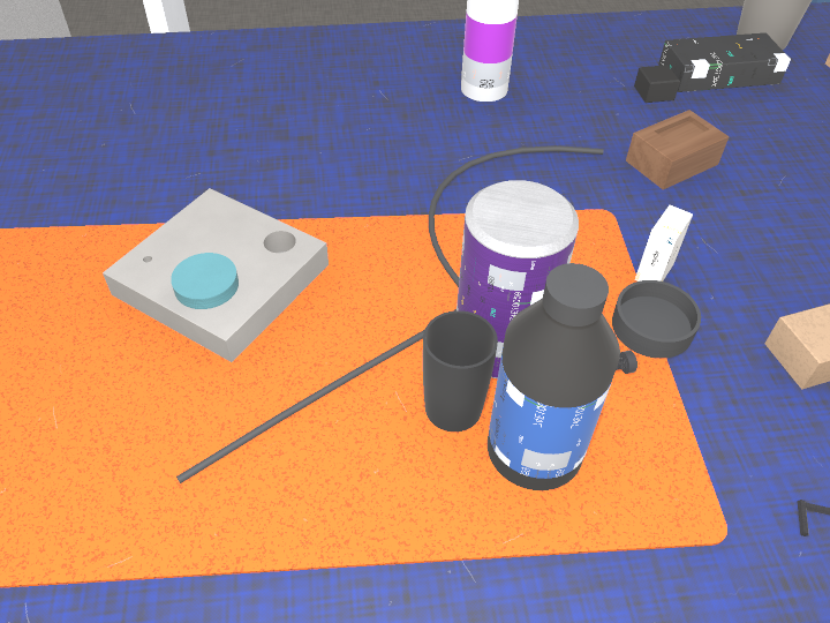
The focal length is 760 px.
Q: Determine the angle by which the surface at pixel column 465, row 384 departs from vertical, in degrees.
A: 1
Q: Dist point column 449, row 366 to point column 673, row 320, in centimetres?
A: 20
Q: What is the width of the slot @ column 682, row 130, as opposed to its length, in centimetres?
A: 2
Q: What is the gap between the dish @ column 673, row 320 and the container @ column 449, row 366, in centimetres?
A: 11
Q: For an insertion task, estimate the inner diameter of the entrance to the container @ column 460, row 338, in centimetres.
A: 4
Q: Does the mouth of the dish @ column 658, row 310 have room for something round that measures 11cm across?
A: No
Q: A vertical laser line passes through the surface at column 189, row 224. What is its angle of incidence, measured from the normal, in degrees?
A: 0
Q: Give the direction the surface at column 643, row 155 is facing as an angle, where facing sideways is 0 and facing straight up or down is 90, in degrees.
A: 0
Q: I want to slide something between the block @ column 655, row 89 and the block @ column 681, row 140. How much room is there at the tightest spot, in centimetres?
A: 6
